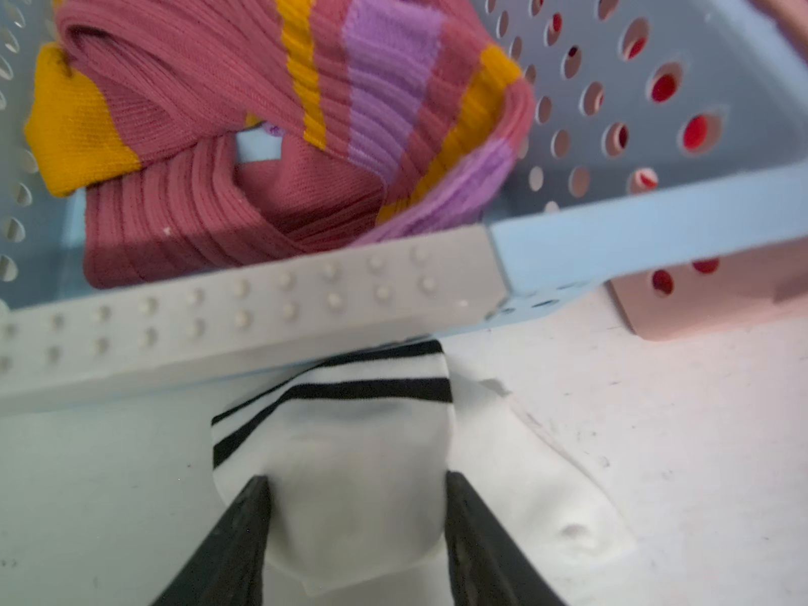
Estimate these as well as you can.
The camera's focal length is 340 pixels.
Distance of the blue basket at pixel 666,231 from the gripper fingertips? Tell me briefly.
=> 3.5 inches away.
